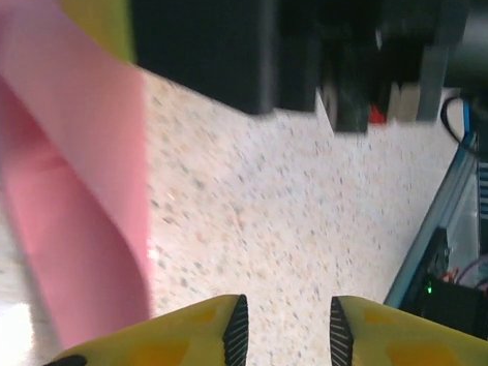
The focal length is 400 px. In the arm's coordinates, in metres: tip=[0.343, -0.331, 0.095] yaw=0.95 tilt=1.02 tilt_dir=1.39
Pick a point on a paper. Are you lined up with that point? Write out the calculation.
Paper: at (77, 188)
Where the gripper would land, going straight down: (95, 250)
Gap right in the picture ≈ -0.005 m
Gap up in the picture ≈ 0.023 m
Picture right, in the arm's axes = (cos(yaw), sin(yaw)) = (cos(0.95), sin(0.95)) = (0.582, 0.813)
Picture up, in the arm's axes = (-sin(yaw), cos(yaw)) = (-0.813, 0.582)
Move = gap right × picture right + gap up × picture up = -0.005 × (0.582, 0.813) + 0.023 × (-0.813, 0.582) = (-0.022, 0.009) m
Goal = tip + move = (0.343, -0.331) + (-0.022, 0.009) = (0.321, -0.322) m
Length of the move = √((-0.022)² + 0.009²) = 0.024 m
Lined up (within 0.02 m)? 0.024 ≥ 0.02, so no
